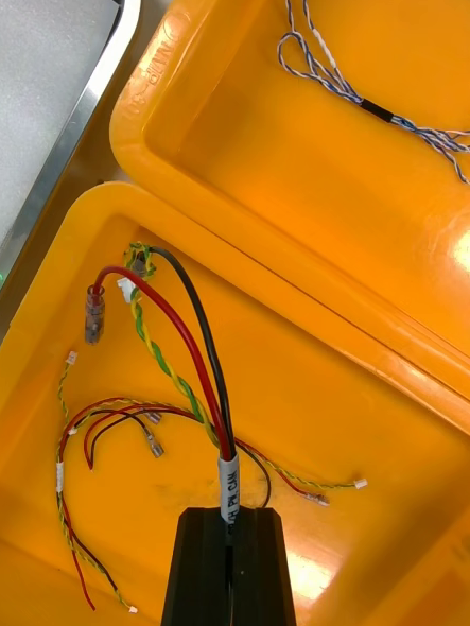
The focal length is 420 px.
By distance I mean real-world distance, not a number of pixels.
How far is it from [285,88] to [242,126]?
0.032 meters

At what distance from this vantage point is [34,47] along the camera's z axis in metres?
0.231

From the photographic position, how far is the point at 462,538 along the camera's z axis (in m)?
0.293

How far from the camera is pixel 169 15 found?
0.574 feet

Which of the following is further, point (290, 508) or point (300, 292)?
point (290, 508)

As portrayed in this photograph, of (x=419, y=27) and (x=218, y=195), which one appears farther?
(x=419, y=27)

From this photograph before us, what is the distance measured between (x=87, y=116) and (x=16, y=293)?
0.401 feet

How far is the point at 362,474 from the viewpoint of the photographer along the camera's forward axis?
0.295 meters

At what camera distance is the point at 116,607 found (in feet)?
1.045

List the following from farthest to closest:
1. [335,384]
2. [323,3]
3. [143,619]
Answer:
[143,619] → [335,384] → [323,3]

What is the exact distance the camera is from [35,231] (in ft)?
0.782

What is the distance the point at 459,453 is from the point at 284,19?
29.8 centimetres

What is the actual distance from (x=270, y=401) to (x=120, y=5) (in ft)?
0.818

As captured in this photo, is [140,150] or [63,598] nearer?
[140,150]

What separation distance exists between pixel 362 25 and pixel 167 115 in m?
0.126

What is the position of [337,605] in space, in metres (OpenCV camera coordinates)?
(0.080, 0.228, 0.321)

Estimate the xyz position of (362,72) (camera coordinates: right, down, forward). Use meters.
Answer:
(0.072, -0.136, 0.237)

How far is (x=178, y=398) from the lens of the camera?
0.928 feet

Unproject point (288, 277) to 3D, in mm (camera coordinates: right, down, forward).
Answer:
(25, -17, 201)

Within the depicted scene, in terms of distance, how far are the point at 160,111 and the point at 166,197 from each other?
0.038 meters

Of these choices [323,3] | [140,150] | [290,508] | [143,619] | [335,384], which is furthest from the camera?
[143,619]

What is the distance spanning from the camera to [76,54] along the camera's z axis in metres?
0.232

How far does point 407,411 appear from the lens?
285mm
